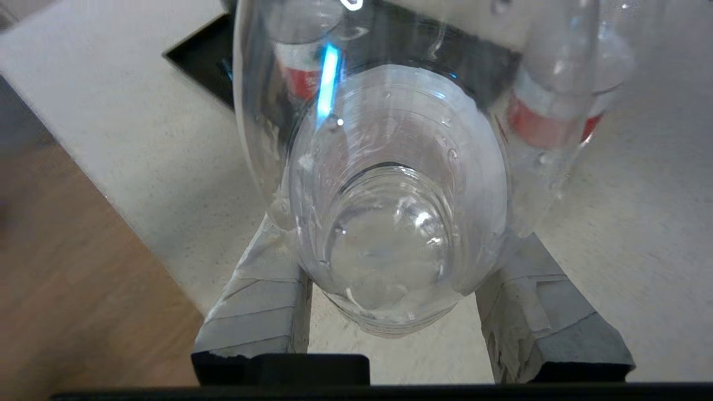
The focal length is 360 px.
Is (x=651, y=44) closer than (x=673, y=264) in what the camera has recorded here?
No

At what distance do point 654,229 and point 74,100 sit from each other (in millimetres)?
529

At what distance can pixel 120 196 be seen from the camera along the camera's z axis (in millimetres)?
302

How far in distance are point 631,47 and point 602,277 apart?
24.1 centimetres

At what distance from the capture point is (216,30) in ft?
1.300

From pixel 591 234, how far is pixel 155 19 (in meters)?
0.500

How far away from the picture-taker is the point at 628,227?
10.08 inches

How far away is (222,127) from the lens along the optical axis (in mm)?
332

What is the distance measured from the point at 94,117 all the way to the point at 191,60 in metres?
0.110

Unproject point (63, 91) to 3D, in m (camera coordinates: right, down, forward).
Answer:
(-0.310, -0.116, 0.371)

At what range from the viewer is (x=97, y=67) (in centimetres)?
38.5

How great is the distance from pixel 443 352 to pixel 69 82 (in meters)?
0.451

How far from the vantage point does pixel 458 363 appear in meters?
0.224

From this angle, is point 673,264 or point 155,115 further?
point 155,115

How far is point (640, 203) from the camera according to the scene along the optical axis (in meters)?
0.264

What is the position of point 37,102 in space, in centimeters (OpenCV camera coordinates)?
(-33.2, -10.2, 36.4)

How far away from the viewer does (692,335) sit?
0.220m

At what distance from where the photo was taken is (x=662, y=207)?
261 millimetres

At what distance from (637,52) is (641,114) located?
0.250 ft

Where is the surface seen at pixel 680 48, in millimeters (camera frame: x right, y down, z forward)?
(305, -145, 336)

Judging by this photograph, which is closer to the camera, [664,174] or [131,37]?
[664,174]
